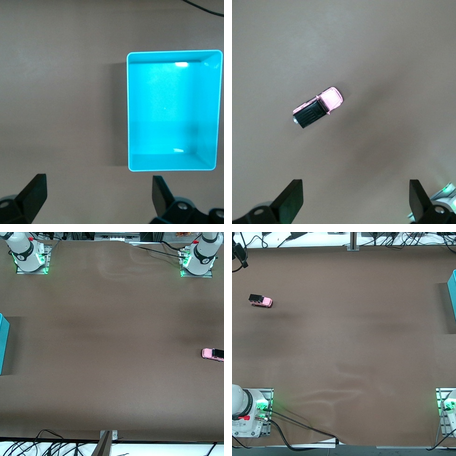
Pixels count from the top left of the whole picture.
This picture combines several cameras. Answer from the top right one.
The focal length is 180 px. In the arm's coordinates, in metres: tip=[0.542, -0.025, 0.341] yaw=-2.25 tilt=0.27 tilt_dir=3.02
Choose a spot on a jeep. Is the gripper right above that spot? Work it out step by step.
Jeep: pixel (317, 108)
Spot straight below the gripper: (345, 98)
Gap right in the picture ≈ -0.069 m
Gap up in the picture ≈ -0.010 m
Picture right, in the arm's axes = (cos(yaw), sin(yaw)) = (cos(-2.25), sin(-2.25)) = (-0.628, -0.778)
Picture up, in the arm's axes = (-sin(yaw), cos(yaw)) = (0.778, -0.628)
Move = gap right × picture right + gap up × picture up = -0.069 × (-0.628, -0.778) + (-0.010) × (0.778, -0.628) = (0.036, 0.060) m
New position = tip + move = (0.542, -0.025) + (0.036, 0.060) = (0.578, 0.035) m
Distance to move = √(0.036² + 0.060²) = 0.070 m
Lined up (within 0.02 m)? 0.070 ≥ 0.02, so no
